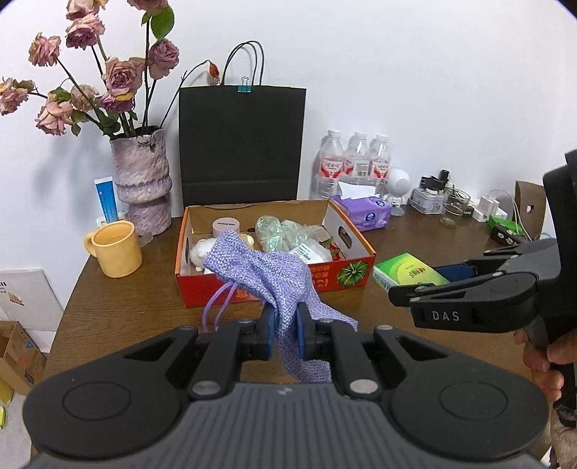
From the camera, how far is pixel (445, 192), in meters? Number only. 0.758
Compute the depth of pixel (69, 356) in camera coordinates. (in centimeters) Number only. 28.4
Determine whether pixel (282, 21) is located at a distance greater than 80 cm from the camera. No.
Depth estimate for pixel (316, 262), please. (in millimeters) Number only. 440
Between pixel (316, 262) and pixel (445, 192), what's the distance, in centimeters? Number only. 60.1
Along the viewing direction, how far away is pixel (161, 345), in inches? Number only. 3.1
